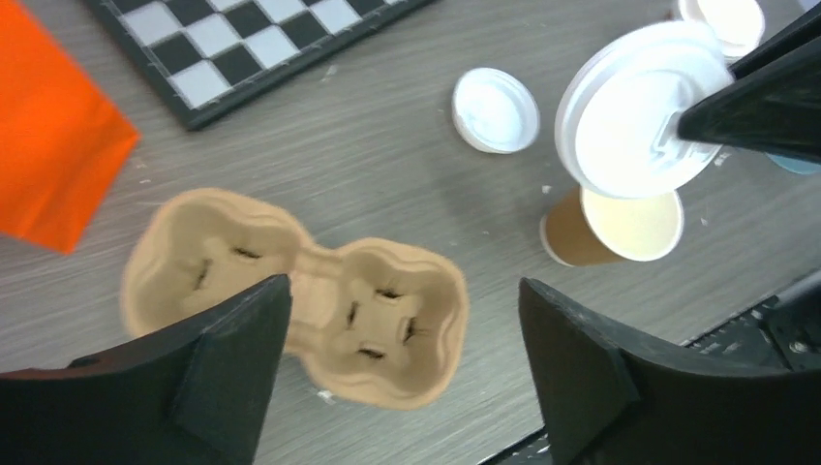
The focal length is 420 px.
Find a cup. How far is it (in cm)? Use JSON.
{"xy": [599, 230], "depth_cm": 30.7}
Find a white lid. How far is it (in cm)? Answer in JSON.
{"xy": [494, 104], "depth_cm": 42.0}
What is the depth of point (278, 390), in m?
0.321
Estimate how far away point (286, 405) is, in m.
0.319
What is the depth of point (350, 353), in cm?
29.7
